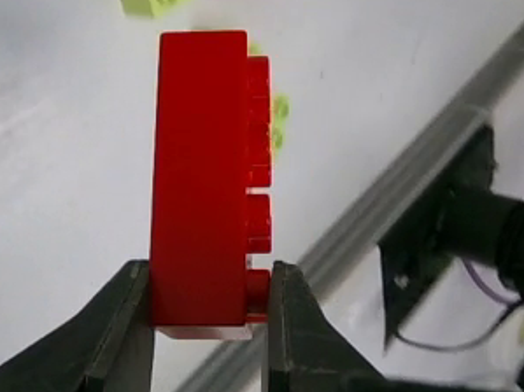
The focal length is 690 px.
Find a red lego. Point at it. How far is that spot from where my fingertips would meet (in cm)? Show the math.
Where the fingertips would meet: pixel (191, 281), depth ≈ 14.9 cm
Red lego: pixel (212, 88), depth ≈ 14.6 cm
Forward = object depth - fingertip depth = 14.6 - 14.9 = -0.3 cm
Right of the fingertips ≈ 0.5 cm
Down from the fingertips ≈ -4.1 cm
Straight-line distance = √(forward² + right² + down²) = √((-0.3)² + 0.5² + (-4.1)²) = 4.1 cm
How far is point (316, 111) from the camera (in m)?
0.421
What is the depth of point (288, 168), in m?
0.415
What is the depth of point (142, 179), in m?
0.327
